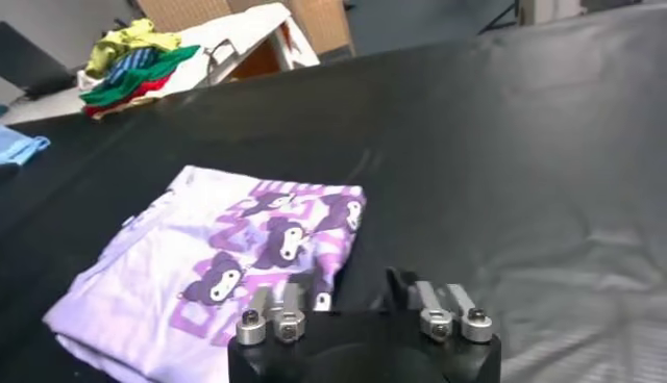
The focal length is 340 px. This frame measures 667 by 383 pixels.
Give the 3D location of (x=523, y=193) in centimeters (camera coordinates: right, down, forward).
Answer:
(14.7, -0.3, 26.7)

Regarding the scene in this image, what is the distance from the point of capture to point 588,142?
0.281m

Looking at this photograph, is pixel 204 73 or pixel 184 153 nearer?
pixel 184 153

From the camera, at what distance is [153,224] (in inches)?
13.25

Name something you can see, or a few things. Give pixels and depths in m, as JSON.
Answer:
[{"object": "shirt", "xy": [224, 265], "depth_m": 0.269}]

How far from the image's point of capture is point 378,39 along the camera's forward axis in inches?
109.72

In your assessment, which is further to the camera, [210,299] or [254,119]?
[254,119]

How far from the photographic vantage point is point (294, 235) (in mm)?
258

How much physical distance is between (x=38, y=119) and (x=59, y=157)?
0.542 meters

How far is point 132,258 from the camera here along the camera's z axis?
303 mm

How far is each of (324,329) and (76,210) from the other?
0.529m

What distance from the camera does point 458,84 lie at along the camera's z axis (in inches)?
15.92

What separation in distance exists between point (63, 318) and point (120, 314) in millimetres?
61

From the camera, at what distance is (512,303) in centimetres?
21.0

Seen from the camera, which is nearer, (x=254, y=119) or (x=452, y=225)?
(x=452, y=225)

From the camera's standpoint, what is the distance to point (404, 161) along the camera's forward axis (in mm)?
340

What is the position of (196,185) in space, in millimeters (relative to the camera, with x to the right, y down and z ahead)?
(-159, -13, 391)

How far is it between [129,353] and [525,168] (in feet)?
1.117
